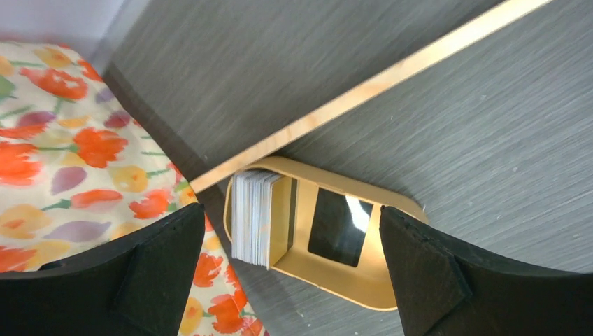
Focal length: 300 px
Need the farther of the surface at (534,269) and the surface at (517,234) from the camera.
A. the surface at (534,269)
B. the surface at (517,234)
B
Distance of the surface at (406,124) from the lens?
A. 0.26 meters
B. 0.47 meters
A
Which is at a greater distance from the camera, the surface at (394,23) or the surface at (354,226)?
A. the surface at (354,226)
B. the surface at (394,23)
A
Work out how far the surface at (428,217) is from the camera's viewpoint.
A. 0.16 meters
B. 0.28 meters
B
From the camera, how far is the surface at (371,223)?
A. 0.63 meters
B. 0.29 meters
B
